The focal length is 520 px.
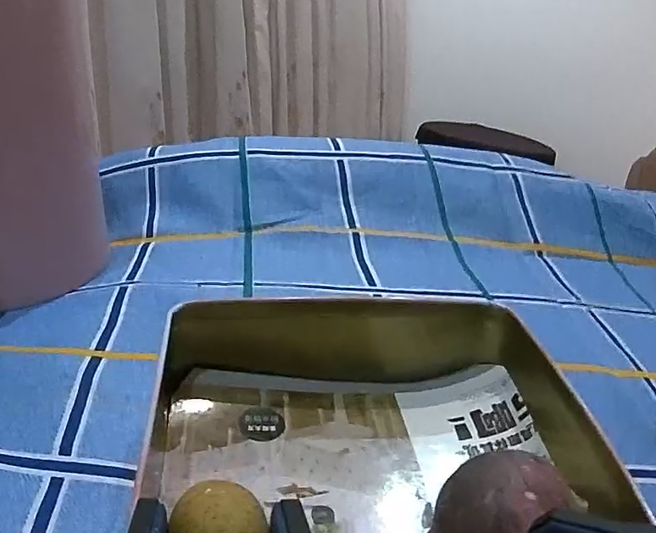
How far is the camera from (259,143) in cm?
43.8

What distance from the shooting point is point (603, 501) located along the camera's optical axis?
0.472 ft

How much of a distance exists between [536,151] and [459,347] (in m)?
2.063

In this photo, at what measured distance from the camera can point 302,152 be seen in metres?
0.432

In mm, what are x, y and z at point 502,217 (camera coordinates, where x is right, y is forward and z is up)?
(147, 422, 46)

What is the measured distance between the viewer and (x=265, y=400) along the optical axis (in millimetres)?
217

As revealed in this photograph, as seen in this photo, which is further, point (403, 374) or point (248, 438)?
point (403, 374)

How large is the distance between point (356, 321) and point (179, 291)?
132mm

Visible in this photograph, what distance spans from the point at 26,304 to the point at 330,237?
0.216 metres

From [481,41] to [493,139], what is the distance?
2.156 feet

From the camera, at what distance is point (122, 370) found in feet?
0.750

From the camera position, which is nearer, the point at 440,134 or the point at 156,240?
the point at 156,240

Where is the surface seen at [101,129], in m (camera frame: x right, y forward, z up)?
(-0.503, 1.108, 0.341)

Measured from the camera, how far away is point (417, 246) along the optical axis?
389 millimetres

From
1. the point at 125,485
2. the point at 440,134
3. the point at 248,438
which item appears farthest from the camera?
the point at 440,134

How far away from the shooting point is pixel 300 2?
65.03 inches

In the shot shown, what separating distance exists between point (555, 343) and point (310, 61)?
1.658 meters

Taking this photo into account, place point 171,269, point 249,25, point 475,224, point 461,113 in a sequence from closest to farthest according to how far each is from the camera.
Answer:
1. point 171,269
2. point 475,224
3. point 249,25
4. point 461,113

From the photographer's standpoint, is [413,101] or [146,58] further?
[413,101]

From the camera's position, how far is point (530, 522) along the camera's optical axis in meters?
0.117

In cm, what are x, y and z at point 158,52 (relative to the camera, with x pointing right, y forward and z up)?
(-37.2, 114.4, 53.3)

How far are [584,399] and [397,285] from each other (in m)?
0.140

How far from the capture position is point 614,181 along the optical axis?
2.373 metres
